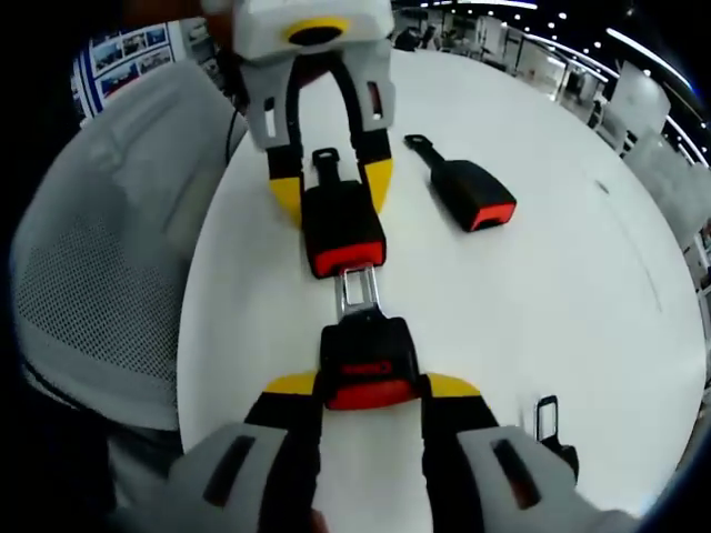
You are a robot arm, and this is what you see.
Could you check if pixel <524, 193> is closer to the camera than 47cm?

Yes

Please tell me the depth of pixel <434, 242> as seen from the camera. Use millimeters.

172mm

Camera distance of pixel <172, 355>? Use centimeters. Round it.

14cm

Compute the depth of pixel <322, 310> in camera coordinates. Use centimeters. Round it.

15cm

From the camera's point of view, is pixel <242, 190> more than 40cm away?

No

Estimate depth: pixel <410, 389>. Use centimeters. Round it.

10cm

